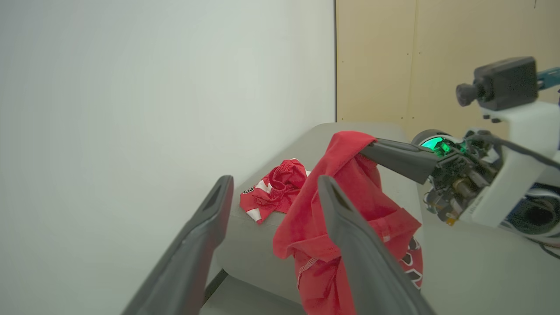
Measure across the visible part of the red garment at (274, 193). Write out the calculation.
Physical size ≈ 18.7 cm
Opposite edges: (248, 214), (305, 170)
Apparent size = √((305 - 248)² + (214 - 170)²) = 72 px
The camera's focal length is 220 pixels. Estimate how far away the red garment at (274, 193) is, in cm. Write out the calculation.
Depth = focal length · physical size / apparent size = 220 · 18.7 / 72 = 57.1 cm
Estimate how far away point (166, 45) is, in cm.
50.6
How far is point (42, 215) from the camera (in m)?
0.340
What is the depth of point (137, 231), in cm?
48.8
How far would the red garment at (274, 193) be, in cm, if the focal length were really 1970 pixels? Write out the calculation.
Depth = focal length · physical size / apparent size = 1970 · 18.7 / 72 = 511.7 cm
